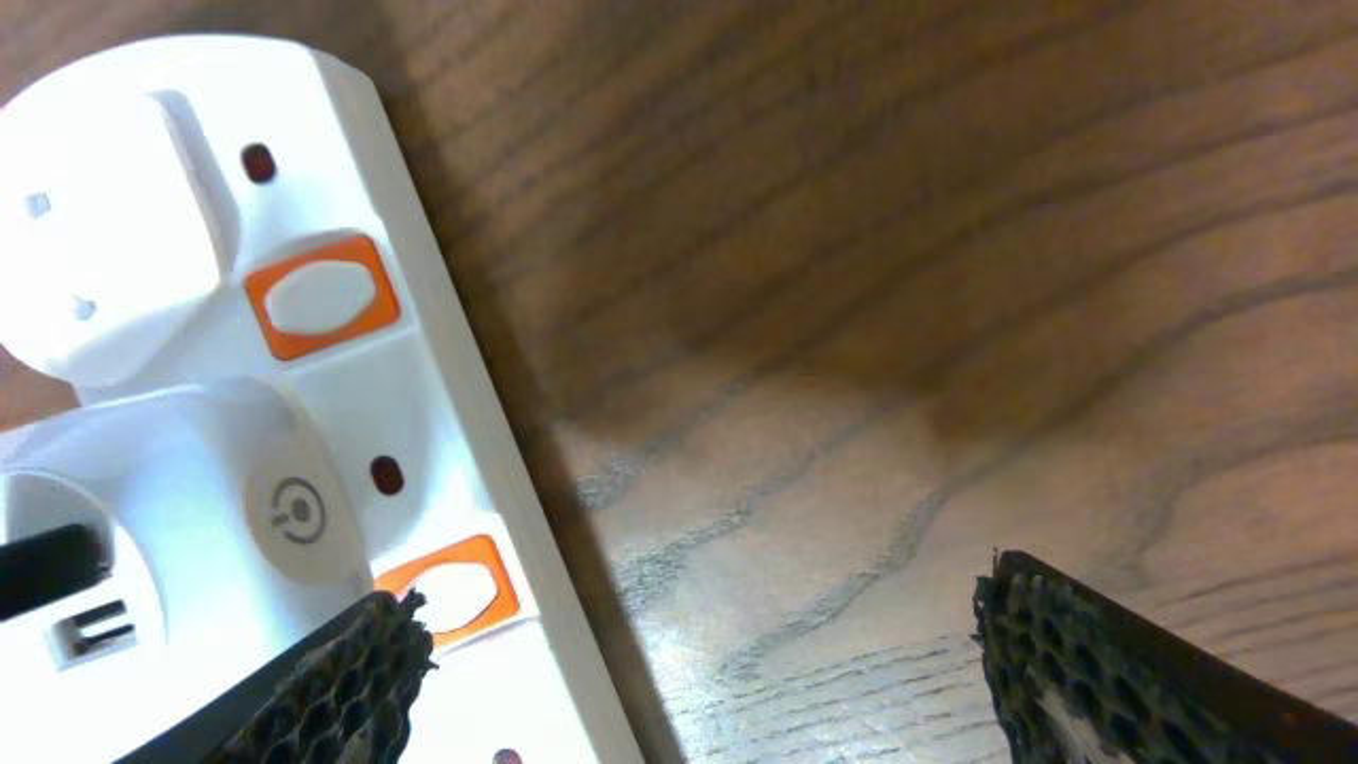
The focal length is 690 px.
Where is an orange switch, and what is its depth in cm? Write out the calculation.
Position in the image: (323, 296)
Endpoints: (260, 322), (385, 274)
Size in pixels = sqrt((385 - 260)^2 + (322 - 274)^2) = 134 px
True size ≈ 2.2 cm
Depth = focal length * true size / size in pixels = 690 * 2.2 / 134 = 11.3 cm
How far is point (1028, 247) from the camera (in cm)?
11.6
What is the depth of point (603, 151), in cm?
12.6
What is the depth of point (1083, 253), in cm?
11.4
